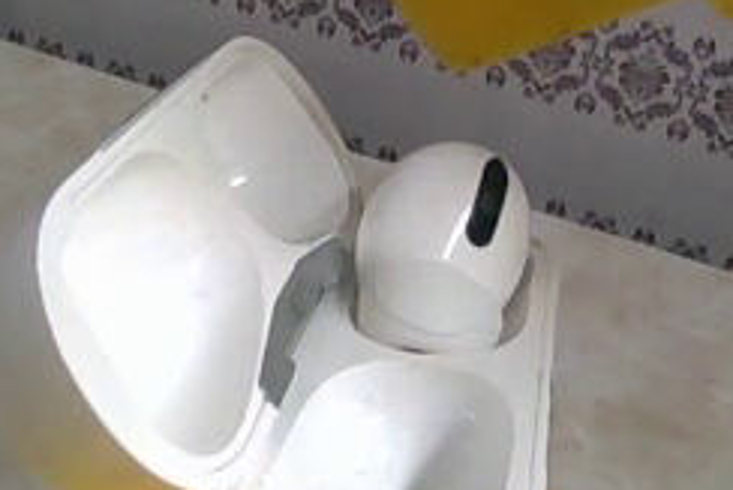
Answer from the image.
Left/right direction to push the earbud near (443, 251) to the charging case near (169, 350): left.
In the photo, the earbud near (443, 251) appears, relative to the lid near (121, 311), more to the right.
